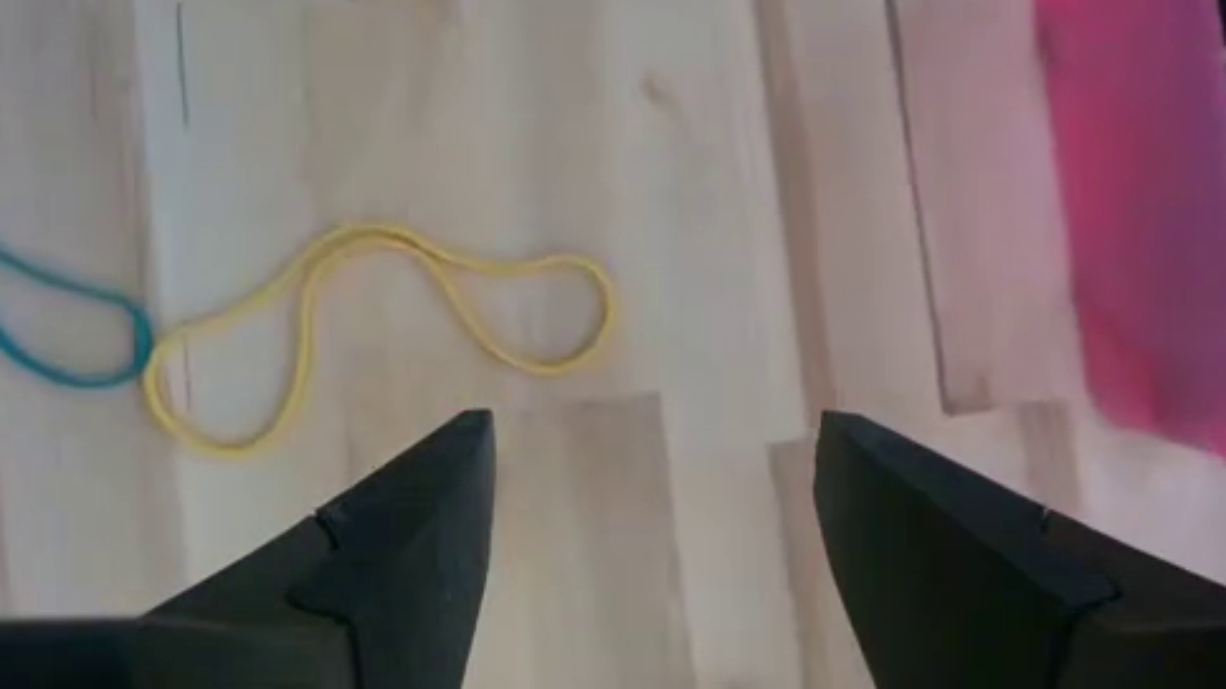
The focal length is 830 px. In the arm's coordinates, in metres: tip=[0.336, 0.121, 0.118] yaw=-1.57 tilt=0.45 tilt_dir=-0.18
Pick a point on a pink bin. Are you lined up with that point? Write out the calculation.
Pink bin: at (1131, 34)
Spot straight below the gripper: (592, 414)
Gap right in the picture: about 0.146 m
Gap up in the picture: about 0.105 m
Picture right, in the arm's axes = (cos(yaw), sin(yaw)) = (cos(-1.57), sin(-1.57)) = (0.001, -1.000)
Picture up, in the arm's axes = (-sin(yaw), cos(yaw)) = (1.000, 0.001)
Move = gap right * picture right + gap up * picture up = 0.146 * (0.001, -1.000) + 0.105 * (1.000, 0.001) = (0.105, -0.146) m
Target = tip + move = (0.336, 0.121) + (0.105, -0.146) = (0.441, -0.025) m
Length of the move = sqrt(0.105^2 + (-0.146)^2) = 0.180 m
Lined up (within 0.02 m)? 0.180 >= 0.02, so no
